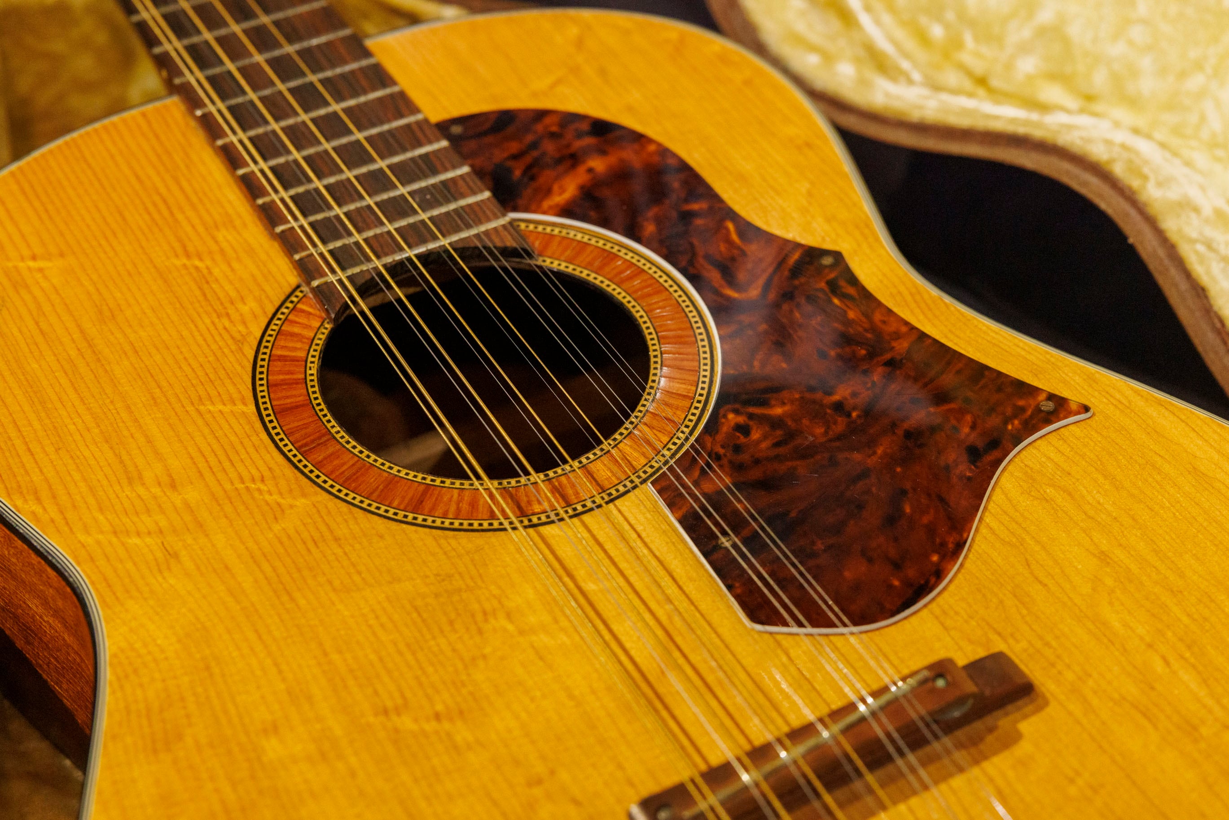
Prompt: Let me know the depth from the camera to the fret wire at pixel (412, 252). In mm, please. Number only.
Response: 493

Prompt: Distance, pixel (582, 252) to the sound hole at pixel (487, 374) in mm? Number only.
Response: 50

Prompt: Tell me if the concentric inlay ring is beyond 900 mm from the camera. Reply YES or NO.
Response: NO

